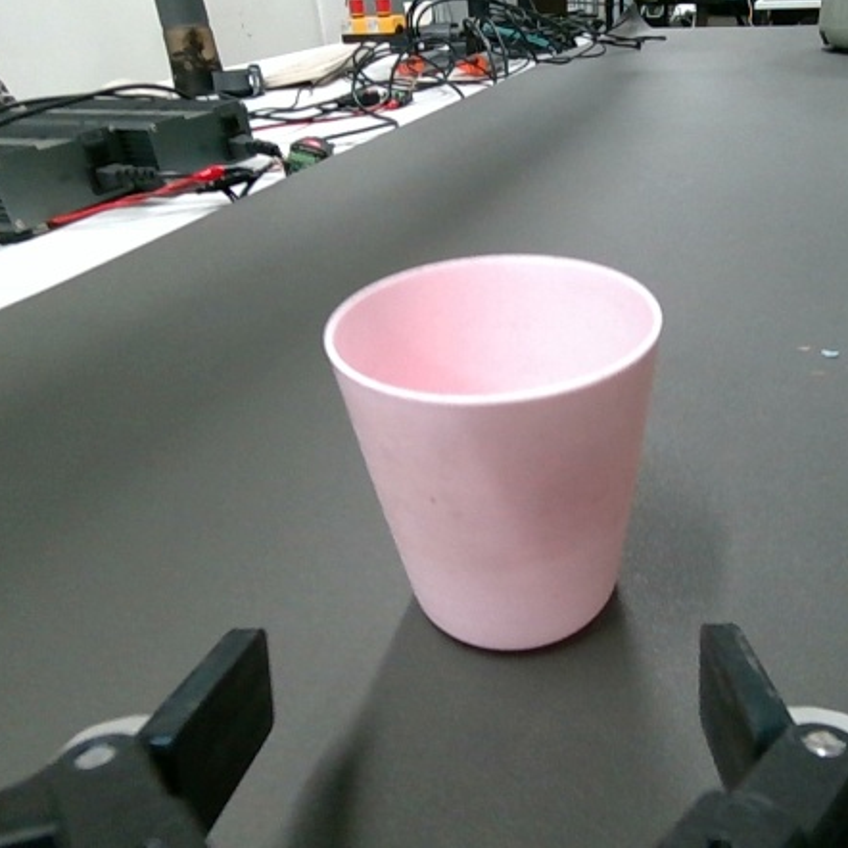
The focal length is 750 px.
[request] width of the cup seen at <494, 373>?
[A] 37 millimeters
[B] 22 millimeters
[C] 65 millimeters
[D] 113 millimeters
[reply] [C]
